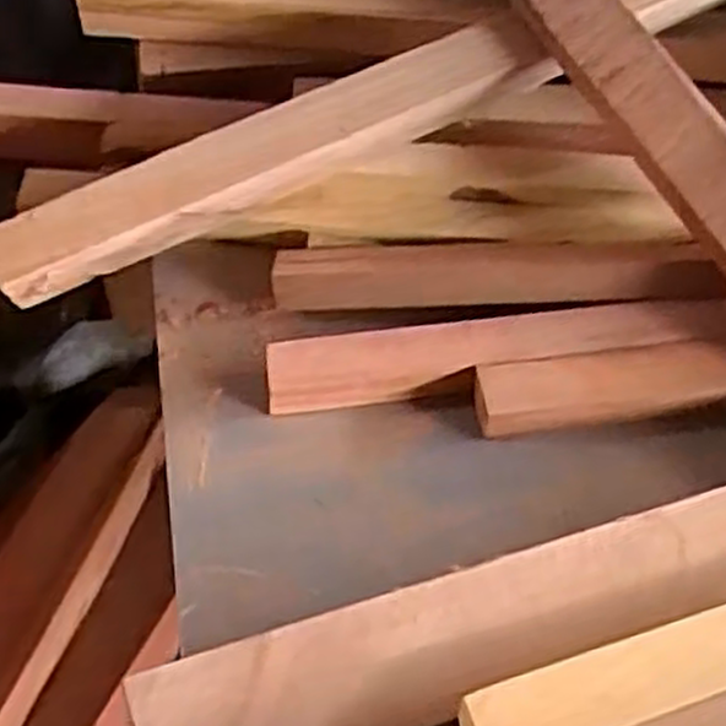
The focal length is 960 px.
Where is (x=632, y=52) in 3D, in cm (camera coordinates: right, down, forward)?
(20.0, -23.1, 68.9)

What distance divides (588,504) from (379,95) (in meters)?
0.33

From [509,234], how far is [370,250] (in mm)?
107

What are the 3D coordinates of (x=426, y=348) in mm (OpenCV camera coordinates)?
(44, -10, 659)

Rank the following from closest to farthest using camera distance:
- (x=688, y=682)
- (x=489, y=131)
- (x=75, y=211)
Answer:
(x=688, y=682) < (x=75, y=211) < (x=489, y=131)

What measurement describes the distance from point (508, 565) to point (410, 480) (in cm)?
10.1

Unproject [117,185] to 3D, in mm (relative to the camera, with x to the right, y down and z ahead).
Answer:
(-173, -125, 673)

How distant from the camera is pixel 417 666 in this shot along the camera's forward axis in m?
0.52

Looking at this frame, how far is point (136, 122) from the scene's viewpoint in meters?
0.77

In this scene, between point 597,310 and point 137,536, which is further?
point 137,536

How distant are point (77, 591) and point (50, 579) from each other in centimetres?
4.1

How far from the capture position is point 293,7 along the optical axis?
2.631 ft

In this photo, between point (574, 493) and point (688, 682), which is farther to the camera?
point (574, 493)

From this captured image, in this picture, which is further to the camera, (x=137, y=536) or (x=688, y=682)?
(x=137, y=536)

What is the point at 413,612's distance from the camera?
52.9 cm

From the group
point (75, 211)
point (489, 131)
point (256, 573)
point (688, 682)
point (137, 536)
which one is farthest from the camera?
point (137, 536)

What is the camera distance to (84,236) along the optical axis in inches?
26.09

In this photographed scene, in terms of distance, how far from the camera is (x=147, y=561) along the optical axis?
106.3cm

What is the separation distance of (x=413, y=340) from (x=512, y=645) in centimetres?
21.9

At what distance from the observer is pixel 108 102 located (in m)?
0.78

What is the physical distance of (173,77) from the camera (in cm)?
80.4

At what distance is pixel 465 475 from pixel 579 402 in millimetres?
92

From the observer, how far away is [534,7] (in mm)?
694
